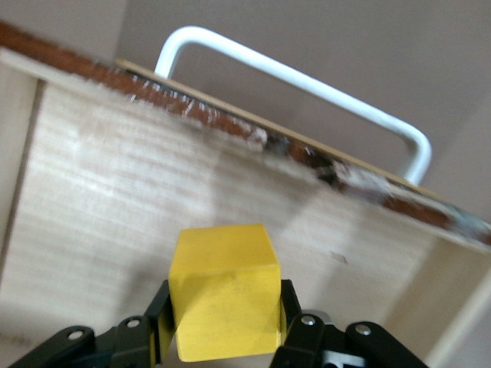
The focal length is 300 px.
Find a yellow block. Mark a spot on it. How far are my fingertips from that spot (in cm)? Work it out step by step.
Where the fingertips would meet: at (227, 293), depth: about 16.4 cm
Yellow block: at (225, 291), depth: about 13.1 cm
Forward = object depth - fingertip depth = 13.1 - 16.4 = -3.3 cm
Right of the fingertips: about 0.1 cm
Down from the fingertips: about -1.3 cm
Straight-line distance = sqrt(forward^2 + right^2 + down^2) = sqrt((-3.3)^2 + 0.1^2 + (-1.3)^2) = 3.5 cm
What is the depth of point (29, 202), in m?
0.20
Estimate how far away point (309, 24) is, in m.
0.28
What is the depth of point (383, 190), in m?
0.14
